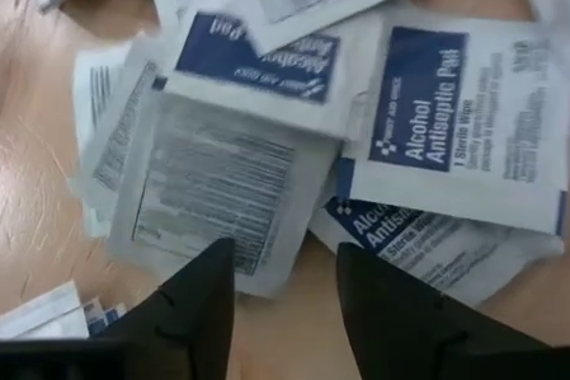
The fingertips would draw level with the white sachet at (298, 87) after a forward move of 9 millimetres.
The lateral correction needed for the white packet at (458, 155) is to the right.
The lateral shift required before the jaws line up with the white sachet at (298, 87) is 2 millimetres to the right.
